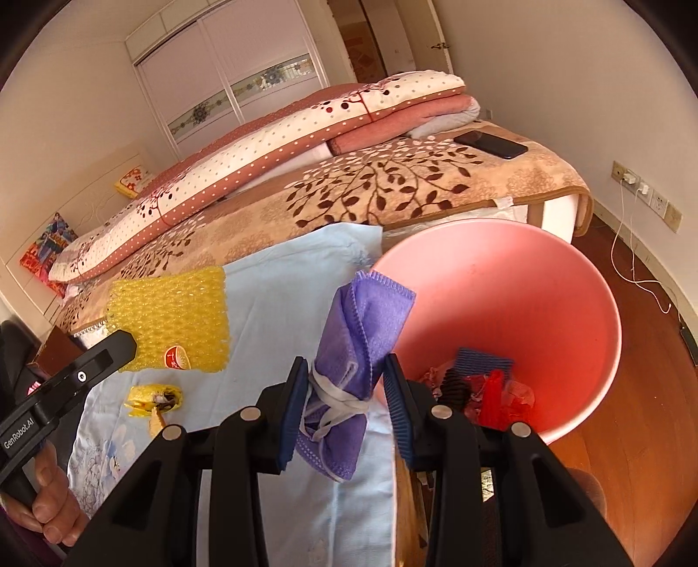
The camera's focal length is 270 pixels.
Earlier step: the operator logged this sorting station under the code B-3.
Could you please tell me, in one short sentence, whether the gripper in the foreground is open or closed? The gripper is closed around an item.
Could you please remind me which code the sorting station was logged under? The sorting station was logged under the code B-3.
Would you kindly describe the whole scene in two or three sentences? This is a bedroom with a bed covered by a brown leaf-patterned blanket and folded bedding, with a wardrobe behind it. In front are a surface covered with a light blue cloth, with yellow bubble wrap above it, and a pink bucket with some items inside. A black gripper in the foreground holds a folded purple item tied with white straps.
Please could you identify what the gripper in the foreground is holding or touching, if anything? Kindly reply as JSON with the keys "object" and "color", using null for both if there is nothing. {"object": "folded fabric item wrapped with white straps", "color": "purple"}
Estimate the true distance between point (335, 74) and point (281, 233). (in inches) Just the number. 107.3
The bed at (393, 188) to point (189, 111), how far? (in inches) Just the number. 110.8
